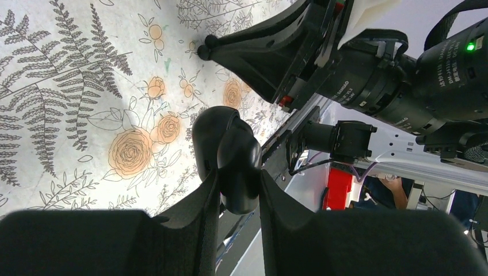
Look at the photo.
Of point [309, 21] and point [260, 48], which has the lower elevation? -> point [260, 48]
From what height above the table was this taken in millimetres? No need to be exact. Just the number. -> 174
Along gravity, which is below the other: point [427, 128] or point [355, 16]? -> point [355, 16]
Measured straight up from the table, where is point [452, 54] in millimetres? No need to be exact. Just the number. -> 200
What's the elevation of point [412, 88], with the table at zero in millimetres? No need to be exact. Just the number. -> 184
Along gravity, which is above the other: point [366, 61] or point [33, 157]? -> point [366, 61]
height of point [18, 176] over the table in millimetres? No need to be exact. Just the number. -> 0
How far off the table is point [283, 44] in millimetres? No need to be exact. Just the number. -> 94
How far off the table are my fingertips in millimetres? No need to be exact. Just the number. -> 102
